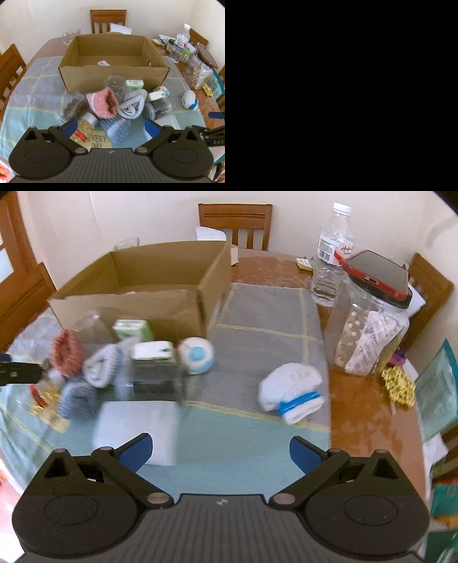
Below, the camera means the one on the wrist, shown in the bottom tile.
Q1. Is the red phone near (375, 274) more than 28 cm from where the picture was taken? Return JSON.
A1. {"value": false}

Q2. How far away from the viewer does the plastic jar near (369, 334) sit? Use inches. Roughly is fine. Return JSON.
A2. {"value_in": 9}

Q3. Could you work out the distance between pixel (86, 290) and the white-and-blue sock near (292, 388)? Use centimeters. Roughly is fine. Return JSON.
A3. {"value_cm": 43}

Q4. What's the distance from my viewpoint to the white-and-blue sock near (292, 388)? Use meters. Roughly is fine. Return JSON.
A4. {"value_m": 0.22}

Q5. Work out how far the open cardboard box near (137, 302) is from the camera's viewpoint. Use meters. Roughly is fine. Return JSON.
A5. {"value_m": 0.24}

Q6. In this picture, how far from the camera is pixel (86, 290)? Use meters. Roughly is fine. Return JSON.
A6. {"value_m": 0.35}

